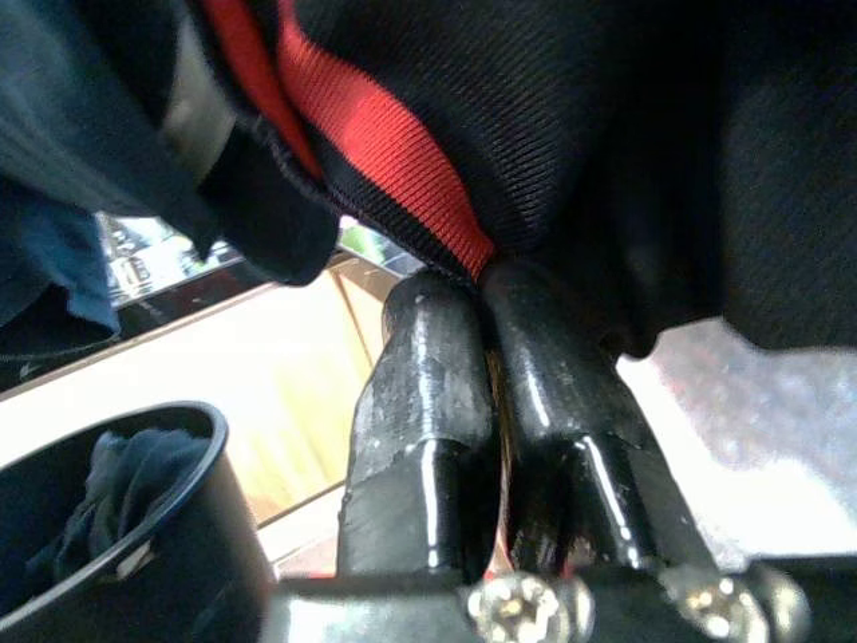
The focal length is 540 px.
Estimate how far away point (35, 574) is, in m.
0.498
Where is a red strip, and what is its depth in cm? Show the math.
Pixel: (372, 130)
Edge pixels: (279, 44), (481, 231)
Size in pixels = sqrt((481 - 279)**2 + (231 - 44)**2) = 275 px
Actual size ~ 3.8 cm
Depth = focal length * actual size / size in pixels = 540 * 3.8 / 275 = 7.5 cm
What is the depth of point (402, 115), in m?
0.073
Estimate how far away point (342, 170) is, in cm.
7.6
